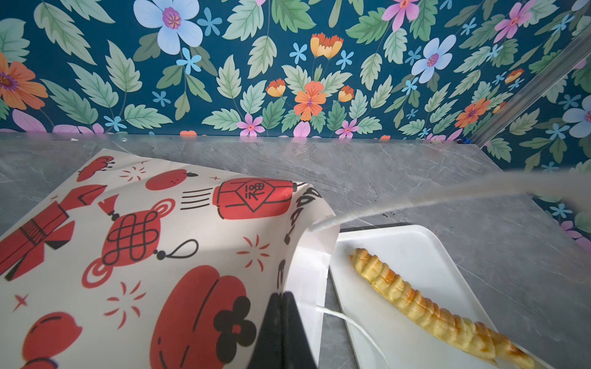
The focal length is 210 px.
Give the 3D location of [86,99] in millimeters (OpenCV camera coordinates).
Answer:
(-353, -136, 330)

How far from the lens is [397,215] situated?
41.1 cm

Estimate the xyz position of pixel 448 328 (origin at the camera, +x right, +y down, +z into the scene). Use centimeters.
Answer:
(17.8, 15.8, 25.0)

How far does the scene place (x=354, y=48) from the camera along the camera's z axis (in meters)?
0.40

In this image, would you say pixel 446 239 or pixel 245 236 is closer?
pixel 245 236

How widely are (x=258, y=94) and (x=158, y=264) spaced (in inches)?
13.25

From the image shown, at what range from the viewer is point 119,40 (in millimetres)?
291

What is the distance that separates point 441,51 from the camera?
448 mm

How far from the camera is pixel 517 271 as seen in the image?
399 mm

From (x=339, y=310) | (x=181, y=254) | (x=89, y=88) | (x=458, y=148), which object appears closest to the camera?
(x=181, y=254)

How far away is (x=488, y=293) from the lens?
14.03 inches

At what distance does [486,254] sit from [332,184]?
0.31m

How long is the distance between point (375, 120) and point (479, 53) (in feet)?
0.77

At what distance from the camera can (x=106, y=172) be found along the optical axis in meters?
0.25

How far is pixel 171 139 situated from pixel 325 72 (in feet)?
1.08

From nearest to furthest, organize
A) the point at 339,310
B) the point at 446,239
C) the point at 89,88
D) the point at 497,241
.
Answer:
the point at 339,310
the point at 89,88
the point at 446,239
the point at 497,241

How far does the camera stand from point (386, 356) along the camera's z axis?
0.26 metres

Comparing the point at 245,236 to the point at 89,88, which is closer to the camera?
the point at 245,236

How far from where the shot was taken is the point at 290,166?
42.0cm

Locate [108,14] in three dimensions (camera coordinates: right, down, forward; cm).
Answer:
(-25.5, -21.7, 26.9)

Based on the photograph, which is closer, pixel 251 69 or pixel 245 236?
pixel 245 236

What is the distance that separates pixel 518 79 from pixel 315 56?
55.8 centimetres

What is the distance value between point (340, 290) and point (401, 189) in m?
0.27
